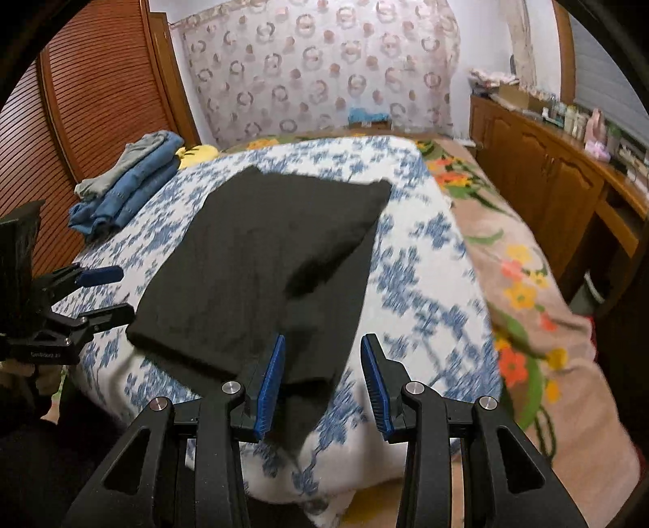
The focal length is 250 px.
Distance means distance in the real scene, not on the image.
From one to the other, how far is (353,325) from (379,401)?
0.087 metres

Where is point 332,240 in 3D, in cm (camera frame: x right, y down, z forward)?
(0.8, -3.3, 20.9)

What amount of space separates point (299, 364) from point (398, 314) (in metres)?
0.073

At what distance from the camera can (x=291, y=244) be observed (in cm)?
21.4

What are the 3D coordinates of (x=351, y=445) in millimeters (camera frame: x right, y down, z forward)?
(16, 89, 115)

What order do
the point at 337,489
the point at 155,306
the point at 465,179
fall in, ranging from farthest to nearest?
the point at 465,179 > the point at 155,306 > the point at 337,489

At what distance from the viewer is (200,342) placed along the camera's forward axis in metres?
0.172

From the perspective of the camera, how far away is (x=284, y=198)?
10.79 inches

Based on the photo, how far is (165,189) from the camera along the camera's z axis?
0.420 meters

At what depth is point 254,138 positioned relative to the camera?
6.421ft

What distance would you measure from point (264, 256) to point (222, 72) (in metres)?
2.288

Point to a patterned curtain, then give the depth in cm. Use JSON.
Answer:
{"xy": [316, 69], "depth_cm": 146.1}

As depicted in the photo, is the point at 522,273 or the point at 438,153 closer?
the point at 522,273

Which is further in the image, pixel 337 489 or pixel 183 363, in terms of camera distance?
pixel 183 363

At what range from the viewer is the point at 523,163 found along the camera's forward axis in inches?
39.44

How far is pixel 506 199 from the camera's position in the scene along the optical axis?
1.314m

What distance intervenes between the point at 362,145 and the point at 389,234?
0.905 feet

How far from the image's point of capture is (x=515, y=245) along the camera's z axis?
1.694 ft
